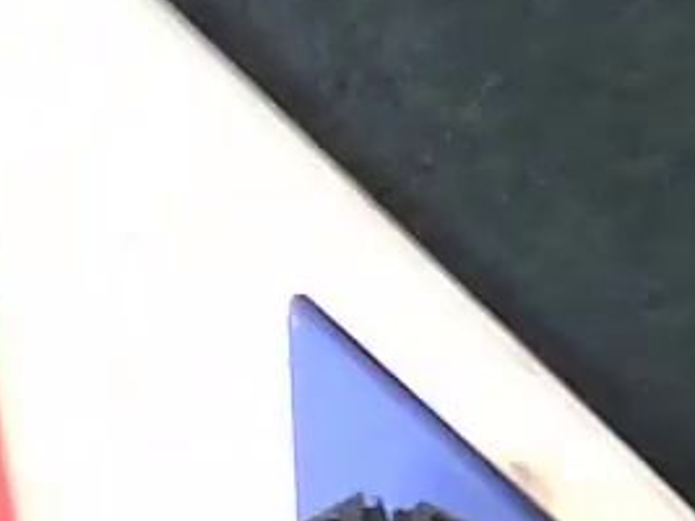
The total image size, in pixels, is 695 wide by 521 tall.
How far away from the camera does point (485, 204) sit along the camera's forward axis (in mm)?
131

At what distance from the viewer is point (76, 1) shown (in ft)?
0.415

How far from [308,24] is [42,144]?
30 mm

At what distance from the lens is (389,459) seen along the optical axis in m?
0.135

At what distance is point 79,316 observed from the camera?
134mm

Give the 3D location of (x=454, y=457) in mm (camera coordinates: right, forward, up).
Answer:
(12, 135, -23)

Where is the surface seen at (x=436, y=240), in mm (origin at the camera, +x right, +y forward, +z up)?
(10, 133, 2)

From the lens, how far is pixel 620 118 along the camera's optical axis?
5.04 inches

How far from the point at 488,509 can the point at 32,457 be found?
2.07 inches

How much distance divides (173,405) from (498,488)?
0.127ft

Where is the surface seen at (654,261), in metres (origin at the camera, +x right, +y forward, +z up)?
(0.035, 0.132, 0.000)

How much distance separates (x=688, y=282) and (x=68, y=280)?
6.9 cm

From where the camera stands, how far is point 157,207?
0.428ft

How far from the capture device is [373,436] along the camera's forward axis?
5.29 inches

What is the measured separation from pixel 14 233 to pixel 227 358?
0.026 meters

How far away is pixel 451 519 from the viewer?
5.04 inches

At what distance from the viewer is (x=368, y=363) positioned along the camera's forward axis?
0.438 feet

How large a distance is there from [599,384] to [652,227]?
0.063 ft
